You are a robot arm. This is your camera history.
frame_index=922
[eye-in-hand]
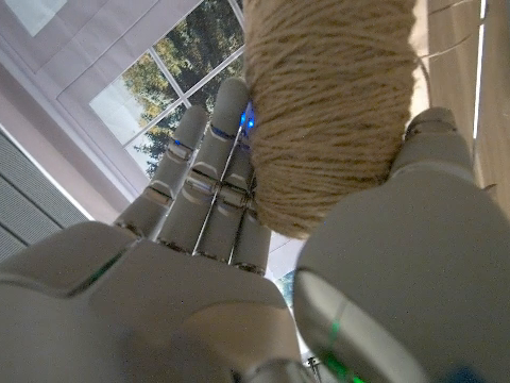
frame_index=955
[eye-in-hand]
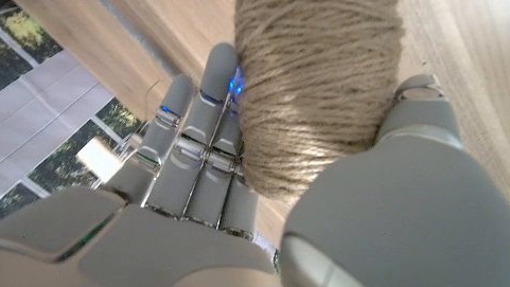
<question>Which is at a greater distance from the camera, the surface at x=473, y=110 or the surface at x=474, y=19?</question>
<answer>the surface at x=473, y=110</answer>
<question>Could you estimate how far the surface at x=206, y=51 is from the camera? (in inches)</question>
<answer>15.4 inches</answer>
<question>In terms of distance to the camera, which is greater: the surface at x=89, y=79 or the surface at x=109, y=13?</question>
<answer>the surface at x=89, y=79</answer>
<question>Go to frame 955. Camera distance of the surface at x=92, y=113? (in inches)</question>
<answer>22.5 inches</answer>
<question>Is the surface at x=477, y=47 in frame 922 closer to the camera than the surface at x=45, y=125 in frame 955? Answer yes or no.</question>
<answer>yes</answer>
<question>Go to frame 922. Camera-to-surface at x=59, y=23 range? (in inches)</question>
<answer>19.2 inches</answer>
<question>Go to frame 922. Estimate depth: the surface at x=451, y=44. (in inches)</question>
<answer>17.5 inches</answer>
